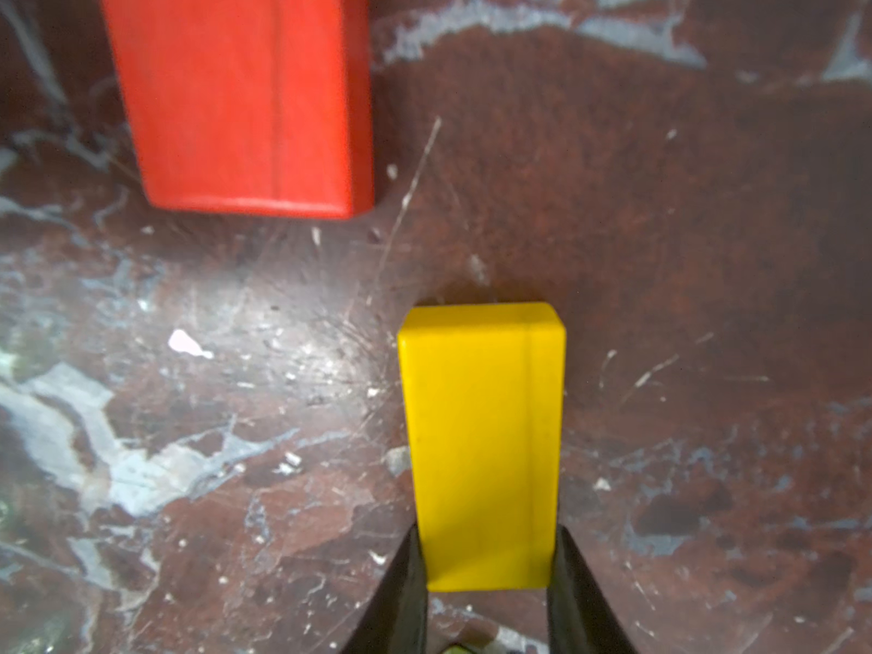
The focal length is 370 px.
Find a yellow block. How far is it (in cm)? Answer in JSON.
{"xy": [484, 355], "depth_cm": 6.5}
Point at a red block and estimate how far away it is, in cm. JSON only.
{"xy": [244, 78], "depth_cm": 4.9}
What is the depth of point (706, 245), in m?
0.07
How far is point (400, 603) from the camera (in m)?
0.07
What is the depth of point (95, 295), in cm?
7.3
